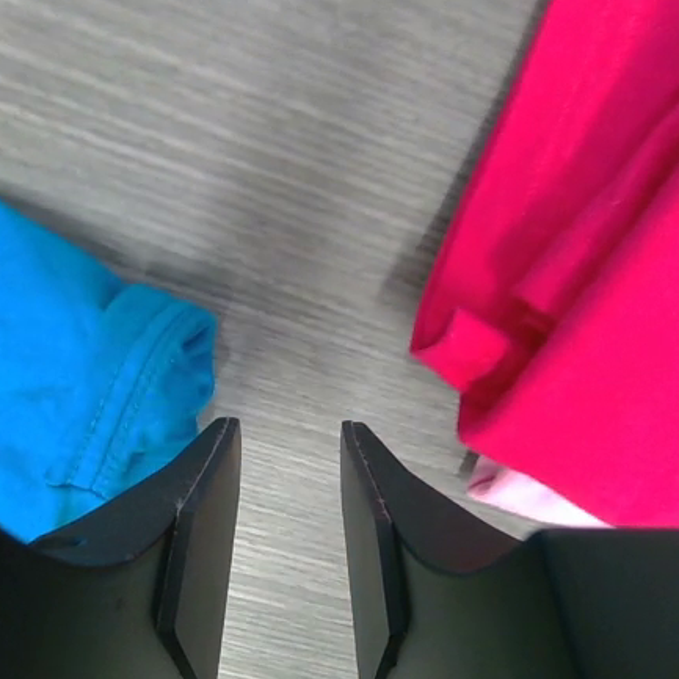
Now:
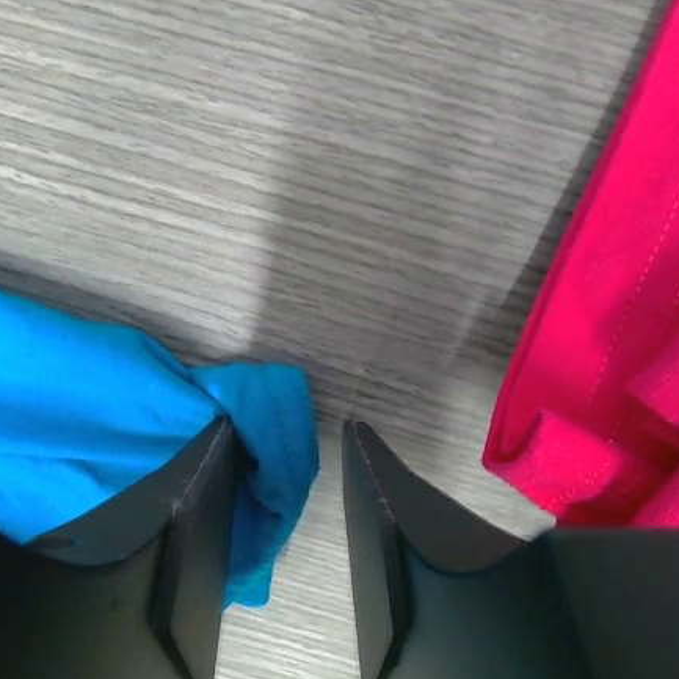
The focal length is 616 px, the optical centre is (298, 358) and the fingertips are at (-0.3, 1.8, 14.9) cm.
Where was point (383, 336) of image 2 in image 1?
[327, 268]
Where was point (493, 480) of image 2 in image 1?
[412, 372]
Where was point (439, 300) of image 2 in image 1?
[370, 239]
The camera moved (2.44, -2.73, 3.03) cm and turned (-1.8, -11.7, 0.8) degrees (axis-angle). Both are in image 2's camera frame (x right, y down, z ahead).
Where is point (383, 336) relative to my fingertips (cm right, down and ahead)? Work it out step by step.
Same point in image 1: (327, 268)
Lens distortion: small
With the camera's turn undone = (327, 268) rotated by (1.8, 11.7, -0.8) degrees = (455, 244)
Parallax in y = 244 - 336 = -92 px
Pixels from centre = 244 - 358 = -114 px
Depth = (focal length * move down - pixels from centre * move ahead) / parallax = (616 * (-2.73) - (-114) * 3.03) / (-92) = (-1681.68 - (-345.42)) / (-92) = -1336.26 / (-92) = 14.5 cm
Right of the camera = (x - centre x) * depth / focal length = (383 - 298) * 14.5 / 616 = 2.0 cm
Down from the camera = (y - centre y) * depth / focal length = (336 - 358) * 14.5 / 616 = -0.5 cm
Offset = (right, down, depth) - fingertips = (2.0, -0.5, 14.5) - (-0.3, 1.8, 14.9) = (2.3, -2.3, -0.4) cm
Between the fingers? no
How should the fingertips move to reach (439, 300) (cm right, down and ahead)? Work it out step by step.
Same point in image 1: (370, 239)
Lens distortion: small
With the camera's turn undone = (370, 239) rotated by (1.8, 11.7, -0.8) degrees = (502, 211)
Parallax in y = 211 - 300 = -89 px
Pixels from centre = 211 - 358 = -147 px
Depth = (focal length * move down - pixels from centre * move ahead) / parallax = (616 * (-2.73) - (-147) * 3.03) / (-89) = (-1681.68 - (-445.41)) / (-89) = -1236.27 / (-89) = 13.9 cm
Right of the camera = (x - centre x) * depth / focal length = (439 - 298) * 13.9 / 616 = 3.2 cm
Down from the camera = (y - centre y) * depth / focal length = (300 - 358) * 13.9 / 616 = -1.3 cm
Offset = (right, down, depth) - fingertips = (3.2, -1.3, 13.9) - (-0.3, 1.8, 14.9) = (3.5, -3.1, -1.0) cm
Between the fingers? no
